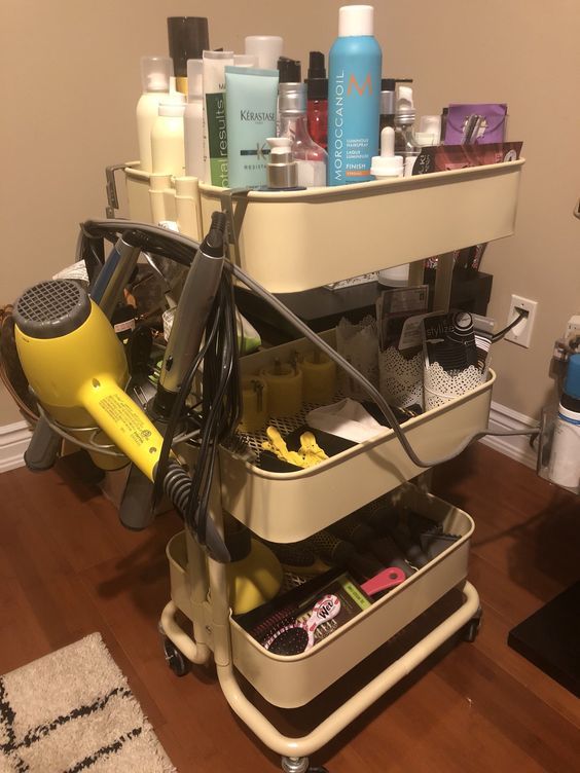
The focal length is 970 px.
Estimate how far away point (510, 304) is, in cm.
233.1
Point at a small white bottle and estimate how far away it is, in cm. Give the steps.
Location: (194, 120)
Opposite edges: (193, 176), (194, 59)
Span in the image = √((194 − 193)² + (176 − 59)²) = 117 px
Actual span ≈ 16.7 cm
Distance from the camera = focal length × actual span / span in the image = 970 × 16.7 / 117 = 138.5 cm
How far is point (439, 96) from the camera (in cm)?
232.5
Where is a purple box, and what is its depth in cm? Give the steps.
Location: (475, 124)
Opposite edges: (445, 129), (505, 119)
Span in the image = √((505 − 445)² + (129 − 119)²) = 61 px
Actual span ≈ 9.4 cm
Distance from the camera = focal length × actual span / span in the image = 970 × 9.4 / 61 = 149.5 cm
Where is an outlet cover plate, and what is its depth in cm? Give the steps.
Location: (523, 324)
Opposite edges: (519, 345), (523, 298)
Span in the image = √((523 − 519)² + (345 − 298)²) = 47 px
Actual span ≈ 11.4 cm
Distance from the camera = focal length × actual span / span in the image = 970 × 11.4 / 47 = 235.3 cm
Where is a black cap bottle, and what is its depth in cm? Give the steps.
Location: (317, 100)
Opposite edges: (316, 51), (322, 147)
Span in the image = √((322 − 316)² + (147 − 51)²) = 96 px
Actual span ≈ 13.9 cm
Distance from the camera = focal length × actual span / span in the image = 970 × 13.9 / 96 = 140.4 cm
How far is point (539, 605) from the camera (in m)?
1.916
